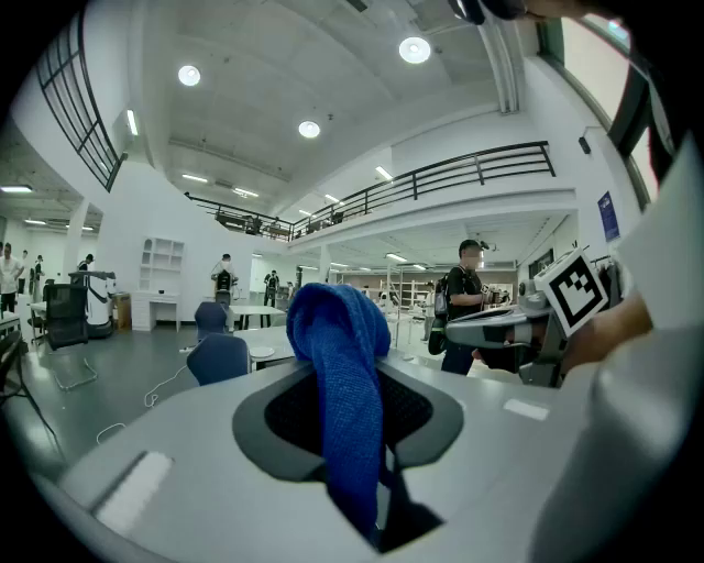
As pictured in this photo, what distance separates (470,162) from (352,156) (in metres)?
3.047

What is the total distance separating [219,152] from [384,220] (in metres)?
6.473

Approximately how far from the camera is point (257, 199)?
23.249ft

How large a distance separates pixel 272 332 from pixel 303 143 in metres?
6.017

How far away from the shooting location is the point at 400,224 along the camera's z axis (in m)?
2.888

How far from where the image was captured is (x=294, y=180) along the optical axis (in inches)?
234.55

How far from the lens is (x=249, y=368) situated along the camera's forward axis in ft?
2.412

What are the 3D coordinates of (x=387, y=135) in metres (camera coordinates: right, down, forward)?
(0.913, -3.518, 3.210)

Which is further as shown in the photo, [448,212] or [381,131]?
[381,131]

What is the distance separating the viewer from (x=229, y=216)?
447.9 centimetres

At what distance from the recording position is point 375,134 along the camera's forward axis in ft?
11.038

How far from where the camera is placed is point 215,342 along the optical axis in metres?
0.748

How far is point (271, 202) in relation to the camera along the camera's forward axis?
24.299 ft

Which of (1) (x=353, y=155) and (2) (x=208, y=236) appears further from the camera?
(1) (x=353, y=155)

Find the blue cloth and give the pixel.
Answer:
[343, 378]

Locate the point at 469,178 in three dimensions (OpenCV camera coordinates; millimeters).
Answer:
(2072, -1783, 2253)

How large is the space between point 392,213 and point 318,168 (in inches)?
146.74

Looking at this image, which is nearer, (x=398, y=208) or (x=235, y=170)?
(x=398, y=208)
